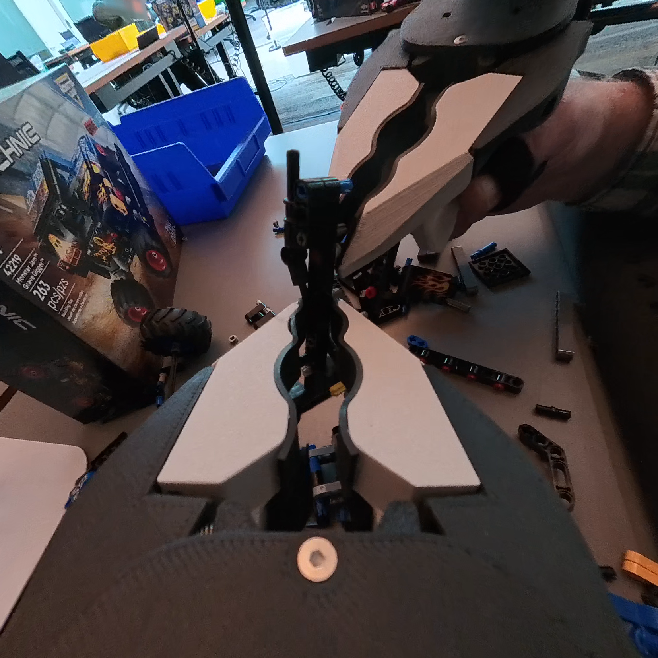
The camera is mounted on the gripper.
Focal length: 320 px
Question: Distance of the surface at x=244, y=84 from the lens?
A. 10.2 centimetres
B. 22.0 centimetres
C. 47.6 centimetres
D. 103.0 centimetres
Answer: C.

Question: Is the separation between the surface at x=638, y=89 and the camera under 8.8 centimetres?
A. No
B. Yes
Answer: A.

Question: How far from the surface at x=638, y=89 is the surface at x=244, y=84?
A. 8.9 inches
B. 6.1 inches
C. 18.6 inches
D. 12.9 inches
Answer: C.

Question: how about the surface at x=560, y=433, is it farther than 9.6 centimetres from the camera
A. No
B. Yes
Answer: B.

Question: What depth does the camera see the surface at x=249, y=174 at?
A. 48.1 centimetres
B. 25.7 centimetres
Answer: A.

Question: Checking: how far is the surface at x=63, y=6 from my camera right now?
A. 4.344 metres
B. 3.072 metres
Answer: A.

